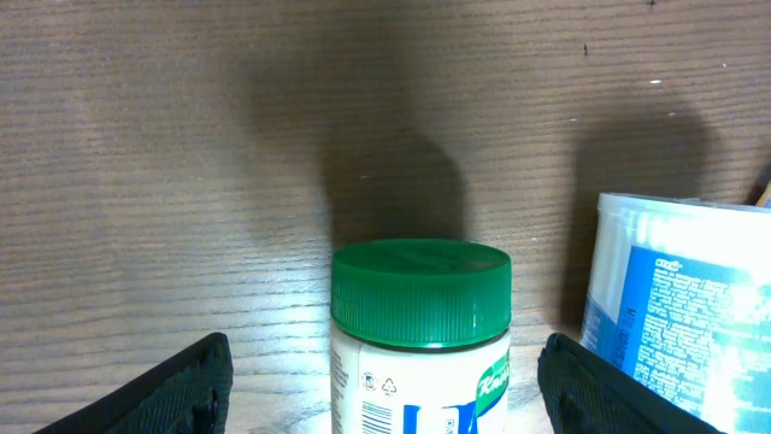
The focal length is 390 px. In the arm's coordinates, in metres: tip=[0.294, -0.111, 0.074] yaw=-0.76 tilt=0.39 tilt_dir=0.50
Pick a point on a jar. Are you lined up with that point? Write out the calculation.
Jar: pixel (422, 289)
Going straight down, the gripper lands at: (374, 319)
Offset right in the image ≈ 0.014 m
Offset up in the image ≈ 0.010 m
Image right, in the arm's axes = (cos(yaw), sin(yaw)) = (cos(-0.76), sin(-0.76)) = (0.725, -0.689)
Image up, in the arm's axes = (-sin(yaw), cos(yaw)) = (0.689, 0.725)
Move = offset right · image right + offset up · image up = 0.014 · (0.725, -0.689) + 0.010 · (0.689, 0.725) = (0.017, -0.002) m
New position = tip + move = (0.294, -0.111) + (0.017, -0.002) = (0.311, -0.113) m
Distance to move = √(0.017² + (-0.002)²) = 0.017 m
Lined up (within 0.02 m)? 0.017 < 0.02, so yes
